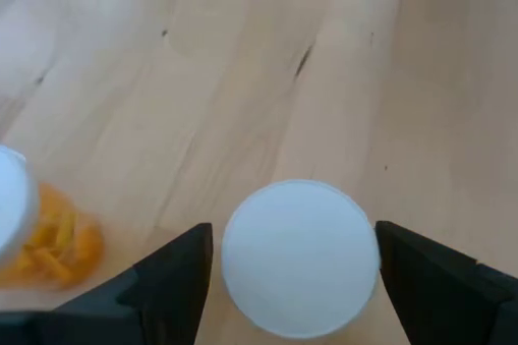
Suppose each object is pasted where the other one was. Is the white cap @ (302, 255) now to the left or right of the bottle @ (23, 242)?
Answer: Left
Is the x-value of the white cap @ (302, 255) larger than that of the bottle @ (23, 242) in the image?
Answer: Yes
